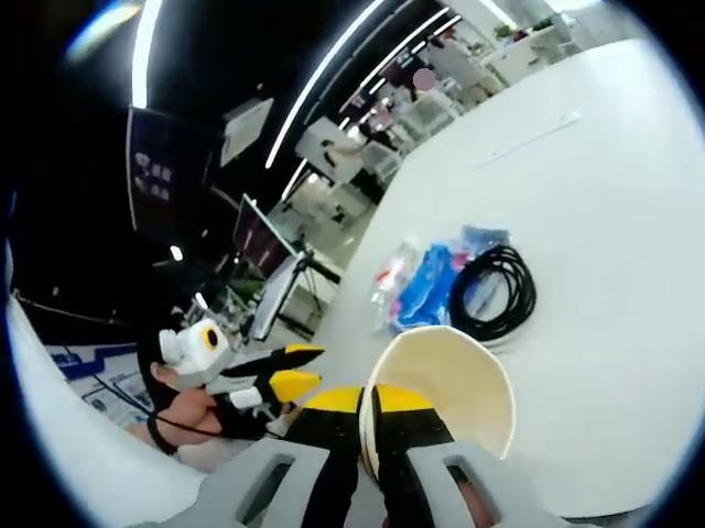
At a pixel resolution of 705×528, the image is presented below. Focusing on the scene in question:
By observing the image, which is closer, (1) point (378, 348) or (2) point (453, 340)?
(2) point (453, 340)

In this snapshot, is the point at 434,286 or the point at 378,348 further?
the point at 378,348

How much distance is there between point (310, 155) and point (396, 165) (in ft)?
10.42

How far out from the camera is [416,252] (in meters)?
0.43

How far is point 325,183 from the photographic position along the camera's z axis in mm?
5033

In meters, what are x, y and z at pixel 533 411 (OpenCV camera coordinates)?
(0.144, 0.117, 0.132)

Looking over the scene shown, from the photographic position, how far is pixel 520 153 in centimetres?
34.0

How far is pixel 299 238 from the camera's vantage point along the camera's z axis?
17.974ft

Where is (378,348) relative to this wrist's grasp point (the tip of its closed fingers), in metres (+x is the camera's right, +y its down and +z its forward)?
(0.013, 0.066, 0.241)

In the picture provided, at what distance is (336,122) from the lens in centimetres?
472.9

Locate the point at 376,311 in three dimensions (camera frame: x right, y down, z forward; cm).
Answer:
(2.4, 7.2, 44.5)

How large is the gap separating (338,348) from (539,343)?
39.0cm

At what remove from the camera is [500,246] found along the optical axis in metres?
0.24

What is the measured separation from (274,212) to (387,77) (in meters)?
4.06

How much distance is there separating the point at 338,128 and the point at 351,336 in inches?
220.31

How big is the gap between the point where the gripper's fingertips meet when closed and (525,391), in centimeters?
14.3

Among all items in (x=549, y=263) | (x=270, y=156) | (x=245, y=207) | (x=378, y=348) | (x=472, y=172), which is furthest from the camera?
(x=270, y=156)

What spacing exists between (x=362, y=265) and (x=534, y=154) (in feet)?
1.67

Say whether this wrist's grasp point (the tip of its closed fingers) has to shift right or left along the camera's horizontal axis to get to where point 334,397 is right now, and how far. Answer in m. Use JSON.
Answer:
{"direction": "left", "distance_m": 0.024}

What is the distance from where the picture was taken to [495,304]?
0.23m

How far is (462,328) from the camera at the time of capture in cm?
23.8

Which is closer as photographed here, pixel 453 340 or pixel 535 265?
pixel 453 340

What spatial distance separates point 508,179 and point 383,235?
386 mm

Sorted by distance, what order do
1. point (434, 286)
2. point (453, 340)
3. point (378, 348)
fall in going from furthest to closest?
point (378, 348), point (434, 286), point (453, 340)

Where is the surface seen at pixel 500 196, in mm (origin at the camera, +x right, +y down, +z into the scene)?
(235, -134, 334)

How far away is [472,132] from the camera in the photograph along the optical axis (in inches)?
23.82

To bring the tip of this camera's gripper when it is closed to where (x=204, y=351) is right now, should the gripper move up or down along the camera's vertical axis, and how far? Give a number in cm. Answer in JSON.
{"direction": "down", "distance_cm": 3.1}
